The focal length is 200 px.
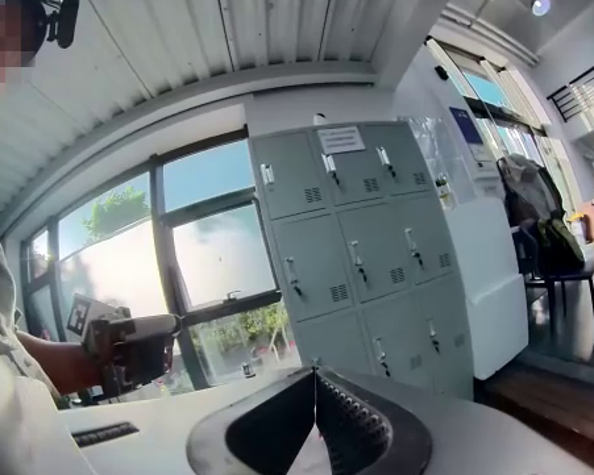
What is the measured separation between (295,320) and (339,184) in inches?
25.31

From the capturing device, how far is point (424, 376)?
0.727 meters

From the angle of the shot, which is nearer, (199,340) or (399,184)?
(399,184)

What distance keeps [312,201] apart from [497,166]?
231.3 centimetres

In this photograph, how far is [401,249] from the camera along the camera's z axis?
86.6 centimetres

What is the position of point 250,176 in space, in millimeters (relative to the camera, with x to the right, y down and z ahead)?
(-398, -523, 1714)

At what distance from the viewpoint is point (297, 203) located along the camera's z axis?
2.934 feet

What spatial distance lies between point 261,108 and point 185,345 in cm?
201.9

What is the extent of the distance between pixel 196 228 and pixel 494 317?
2.204 meters

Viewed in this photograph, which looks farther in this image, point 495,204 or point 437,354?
point 495,204

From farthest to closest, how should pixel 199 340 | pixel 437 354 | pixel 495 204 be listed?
pixel 199 340 → pixel 495 204 → pixel 437 354

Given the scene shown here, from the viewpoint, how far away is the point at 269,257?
158.4 cm

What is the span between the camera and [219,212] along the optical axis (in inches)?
65.03

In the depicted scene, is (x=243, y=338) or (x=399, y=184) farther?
(x=243, y=338)

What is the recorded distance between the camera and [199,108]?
5.000ft

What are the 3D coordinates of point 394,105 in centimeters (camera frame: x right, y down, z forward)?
(86.4, -126.9, 160.1)

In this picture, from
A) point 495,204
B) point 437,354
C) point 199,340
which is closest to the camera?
point 437,354

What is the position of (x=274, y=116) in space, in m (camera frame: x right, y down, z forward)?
(-0.193, -0.966, 1.512)

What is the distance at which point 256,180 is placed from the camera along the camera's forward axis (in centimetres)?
91.5

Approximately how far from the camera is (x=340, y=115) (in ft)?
5.040

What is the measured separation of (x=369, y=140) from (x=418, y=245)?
0.610 m

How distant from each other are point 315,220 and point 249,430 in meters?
0.844

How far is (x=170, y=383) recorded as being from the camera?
4.432 ft
